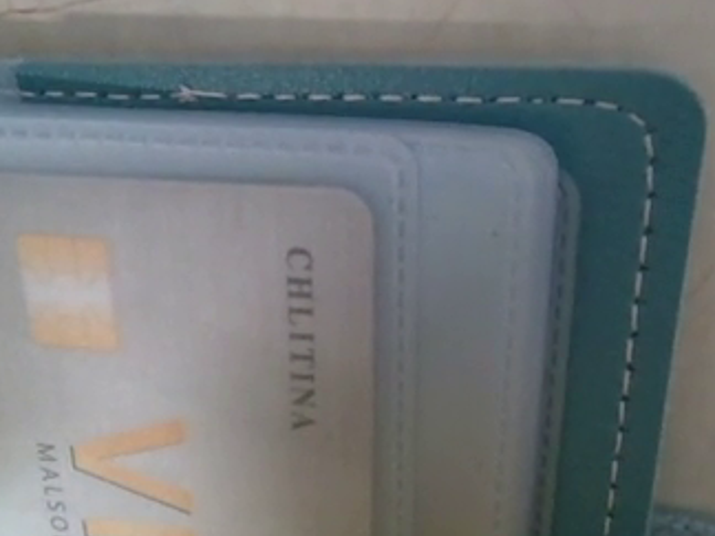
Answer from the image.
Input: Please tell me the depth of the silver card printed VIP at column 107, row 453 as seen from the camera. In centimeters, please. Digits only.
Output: 8.4
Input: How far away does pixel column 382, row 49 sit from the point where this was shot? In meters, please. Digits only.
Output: 0.075
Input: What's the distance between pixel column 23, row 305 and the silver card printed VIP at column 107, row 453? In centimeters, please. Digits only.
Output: 1.7
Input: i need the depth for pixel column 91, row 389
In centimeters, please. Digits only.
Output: 8.2
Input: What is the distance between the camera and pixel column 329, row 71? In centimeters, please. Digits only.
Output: 7.2
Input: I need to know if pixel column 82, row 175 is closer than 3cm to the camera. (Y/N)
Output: N
